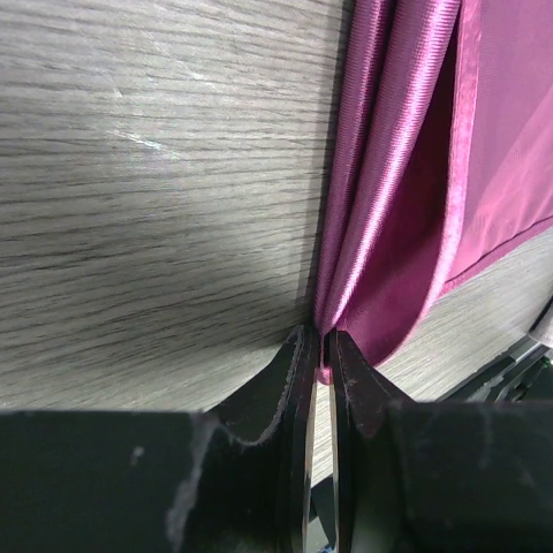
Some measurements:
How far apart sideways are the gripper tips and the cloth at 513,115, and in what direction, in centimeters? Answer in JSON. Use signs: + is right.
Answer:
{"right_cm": 7.6}
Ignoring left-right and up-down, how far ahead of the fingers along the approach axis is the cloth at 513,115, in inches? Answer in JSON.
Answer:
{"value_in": 3.1}
